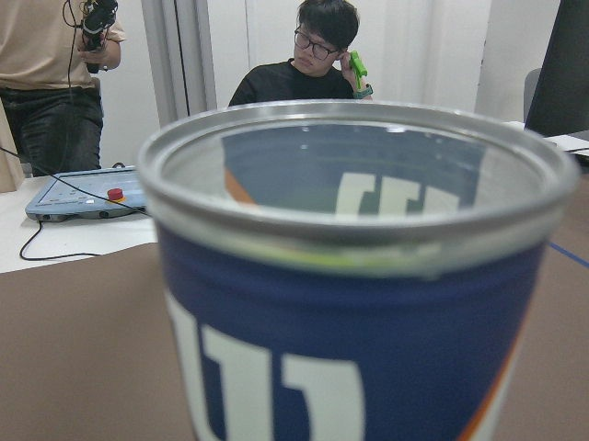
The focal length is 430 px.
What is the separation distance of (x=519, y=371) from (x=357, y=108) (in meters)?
0.24

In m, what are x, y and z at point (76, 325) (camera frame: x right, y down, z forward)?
(-0.202, 0.096, 0.396)

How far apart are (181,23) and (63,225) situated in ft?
1.82

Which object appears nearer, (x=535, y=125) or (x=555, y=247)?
(x=555, y=247)

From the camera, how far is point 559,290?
1.415 feet

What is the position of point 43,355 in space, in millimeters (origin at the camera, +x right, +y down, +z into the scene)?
(-214, 113, 362)

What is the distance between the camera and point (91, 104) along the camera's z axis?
1.37 metres

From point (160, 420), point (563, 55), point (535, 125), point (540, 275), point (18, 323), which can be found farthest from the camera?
point (535, 125)

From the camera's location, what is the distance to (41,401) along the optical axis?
319mm

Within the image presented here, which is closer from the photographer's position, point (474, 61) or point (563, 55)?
point (563, 55)

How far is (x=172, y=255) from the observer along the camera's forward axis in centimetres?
15.4

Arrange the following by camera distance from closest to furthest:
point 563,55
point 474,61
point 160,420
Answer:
point 160,420, point 563,55, point 474,61

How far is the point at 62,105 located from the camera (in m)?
1.27

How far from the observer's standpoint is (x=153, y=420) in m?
0.30

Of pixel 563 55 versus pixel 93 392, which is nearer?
pixel 93 392

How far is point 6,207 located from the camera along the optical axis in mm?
902

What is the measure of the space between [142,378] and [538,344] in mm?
331

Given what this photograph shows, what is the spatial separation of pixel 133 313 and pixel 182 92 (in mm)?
225

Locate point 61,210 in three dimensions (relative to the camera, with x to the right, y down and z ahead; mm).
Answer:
(-442, -22, 808)

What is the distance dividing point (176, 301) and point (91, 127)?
1321mm

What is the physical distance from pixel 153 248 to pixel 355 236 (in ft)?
1.42

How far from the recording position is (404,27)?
7.228 feet

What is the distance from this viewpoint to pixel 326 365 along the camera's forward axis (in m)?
0.14
